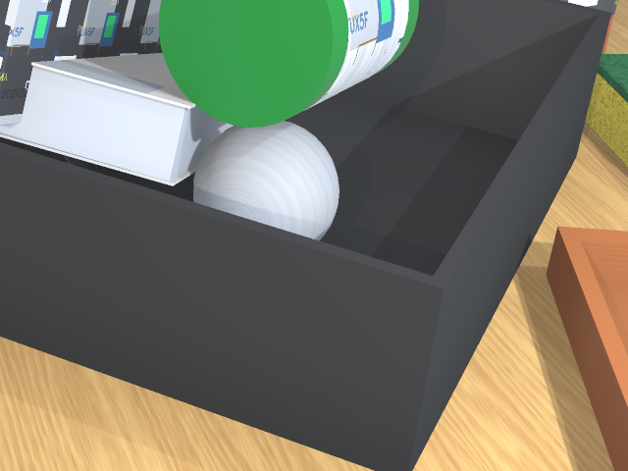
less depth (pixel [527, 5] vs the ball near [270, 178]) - The ball near [270, 178]
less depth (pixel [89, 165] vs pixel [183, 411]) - Pixel [183, 411]
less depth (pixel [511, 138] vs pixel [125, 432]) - Pixel [125, 432]
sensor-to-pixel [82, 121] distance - 46 cm
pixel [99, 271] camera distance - 41 cm
